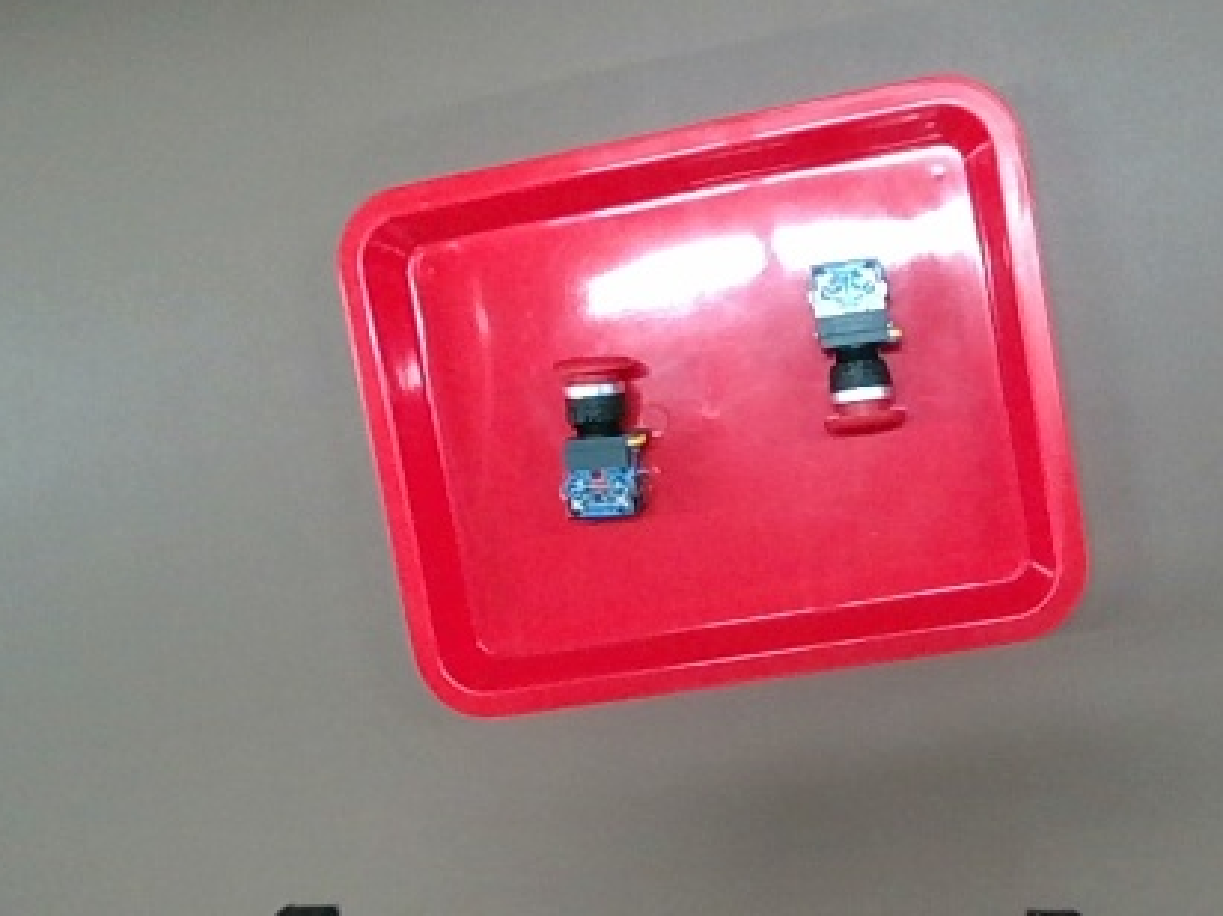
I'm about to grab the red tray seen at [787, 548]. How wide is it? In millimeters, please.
about 328 millimeters
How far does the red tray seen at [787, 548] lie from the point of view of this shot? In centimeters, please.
about 57.8 centimeters
